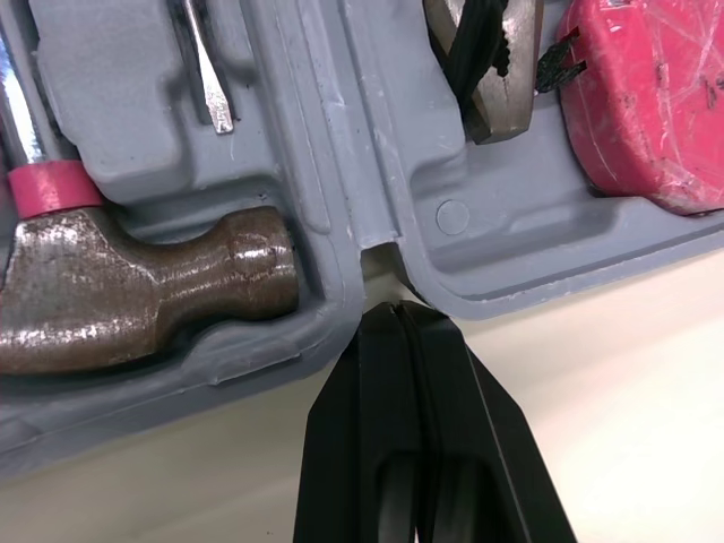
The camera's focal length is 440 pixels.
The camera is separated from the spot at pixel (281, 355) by 8 cm.
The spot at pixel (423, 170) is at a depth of 9 cm.
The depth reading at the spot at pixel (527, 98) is 9 cm.
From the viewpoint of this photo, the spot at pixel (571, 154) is 11 cm away.
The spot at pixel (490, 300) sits 9 cm from the camera.
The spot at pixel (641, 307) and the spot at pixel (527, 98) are 6 cm apart.
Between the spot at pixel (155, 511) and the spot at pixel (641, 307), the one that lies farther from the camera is the spot at pixel (641, 307).
